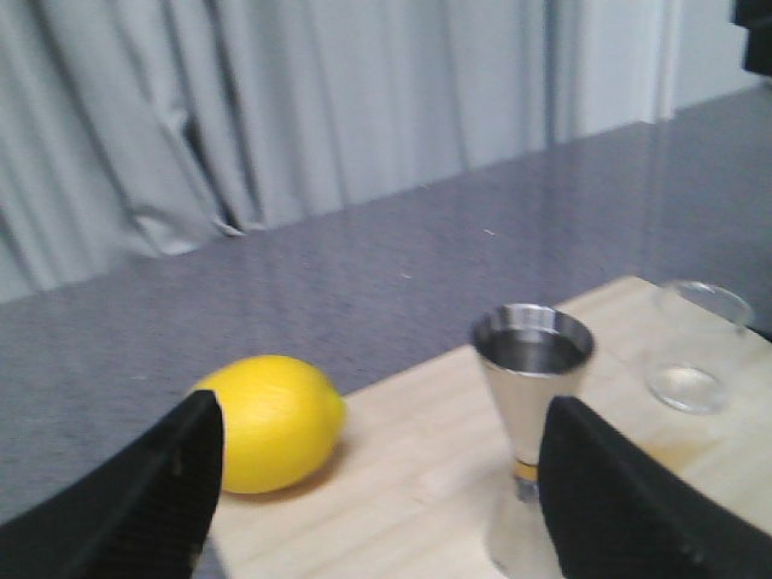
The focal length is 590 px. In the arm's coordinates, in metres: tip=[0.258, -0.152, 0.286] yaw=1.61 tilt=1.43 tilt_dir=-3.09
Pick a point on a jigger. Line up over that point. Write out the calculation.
Jigger: pixel (531, 422)
Spot straight below the gripper: below the picture
Error right in the picture ≈ 0.052 m
Error up in the picture ≈ 0.087 m
Picture right, in the arm's axes = (cos(yaw), sin(yaw)) = (cos(1.61), sin(1.61)) = (-0.039, 0.999)
Picture up, in the arm's axes = (-sin(yaw), cos(yaw)) = (-0.999, -0.039)
Move = error right · picture right + error up · picture up = 0.052 · (-0.039, 0.999) + 0.087 · (-0.999, -0.039) = (-0.089, 0.049) m
New position = tip + move = (0.258, -0.152) + (-0.089, 0.049) = (0.169, -0.103) m
Distance to move = √((-0.089)² + 0.049²) = 0.102 m
Lined up to begin with (within 0.02 m)? 0.102 ≥ 0.02, so no
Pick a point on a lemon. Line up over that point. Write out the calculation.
Lemon: pixel (272, 420)
Spot straight below the gripper: below the picture
Error right in the picture ≈ -0.060 m
Error up in the picture ≈ 0.131 m
Picture right, in the arm's axes = (cos(yaw), sin(yaw)) = (cos(1.61), sin(1.61)) = (-0.039, 0.999)
Picture up, in the arm's axes = (-sin(yaw), cos(yaw)) = (-0.999, -0.039)
Move = error right · picture right + error up · picture up = -0.060 · (-0.039, 0.999) + 0.131 · (-0.999, -0.039) = (-0.129, -0.065) m
New position = tip + move = (0.258, -0.152) + (-0.129, -0.065) = (0.129, -0.217) m
Distance to move = √((-0.129)² + (-0.065)²) = 0.144 m
Lined up to begin with (within 0.02 m)? 0.144 ≥ 0.02, so no
